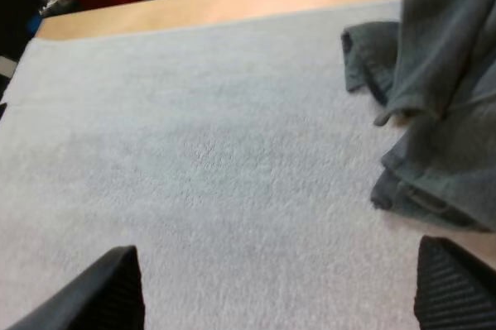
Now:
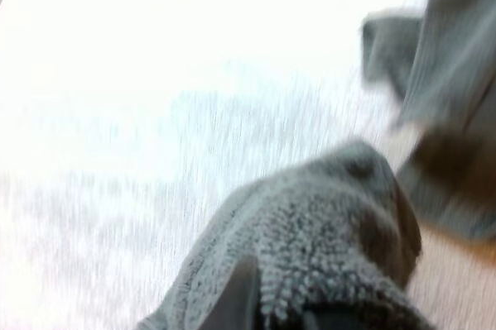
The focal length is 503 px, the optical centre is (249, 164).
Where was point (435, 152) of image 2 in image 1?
[420, 149]
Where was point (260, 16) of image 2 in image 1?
[250, 49]
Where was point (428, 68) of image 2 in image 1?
[406, 69]
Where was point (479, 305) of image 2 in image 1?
hidden
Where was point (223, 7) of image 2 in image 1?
[217, 46]
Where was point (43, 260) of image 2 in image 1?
hidden
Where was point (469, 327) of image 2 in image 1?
hidden
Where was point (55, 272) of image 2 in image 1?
hidden
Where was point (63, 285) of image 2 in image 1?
out of view
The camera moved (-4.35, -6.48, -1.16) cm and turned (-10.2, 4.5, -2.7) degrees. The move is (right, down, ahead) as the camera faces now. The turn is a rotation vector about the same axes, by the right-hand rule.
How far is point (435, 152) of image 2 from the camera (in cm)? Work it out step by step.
In image 1: (420, 149)
Lens distortion: small
Without the rotation = (420, 149) rotated by (10.2, -4.5, 2.7) degrees = (382, 67)
Shift in y = 67 - 152 = -85 px
Pixels from centre = 67 - 164 = -97 px
Depth = (focal length * move down - pixels from centre * move ahead) / shift = (503 * (-6.48) - (-97) * (-1.16)) / (-85) = (-3259.44 - 112.52) / (-85) = -3371.96 / (-85) = 39.7 cm
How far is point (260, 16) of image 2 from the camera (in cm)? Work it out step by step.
In image 1: (250, 49)
Lens distortion: small
Without the rotation = (250, 49) rotated by (10.2, -4.5, 2.7) degrees = (217, -52)
Shift in y = -52 - 16 = -68 px
Pixels from centre = -52 - 164 = -216 px
Depth = (focal length * move down - pixels from centre * move ahead) / shift = (503 * (-6.48) - (-216) * (-1.16)) / (-68) = (-3259.44 - 250.56) / (-68) = -3510 / (-68) = 51.6 cm
